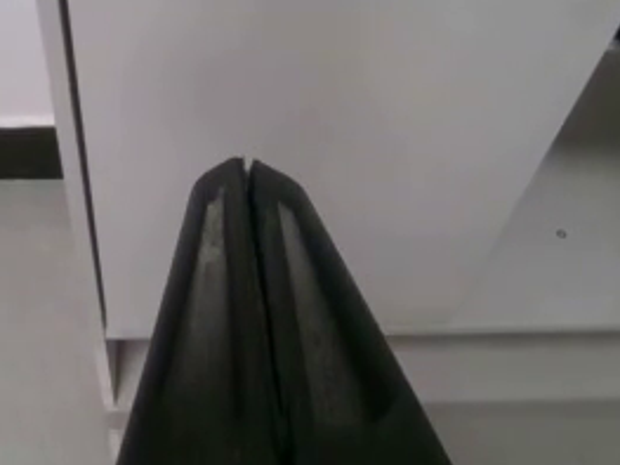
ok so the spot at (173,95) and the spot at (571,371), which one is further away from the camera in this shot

the spot at (571,371)

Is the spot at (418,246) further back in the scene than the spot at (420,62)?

yes

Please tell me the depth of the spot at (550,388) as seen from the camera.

around 60.7 centimeters

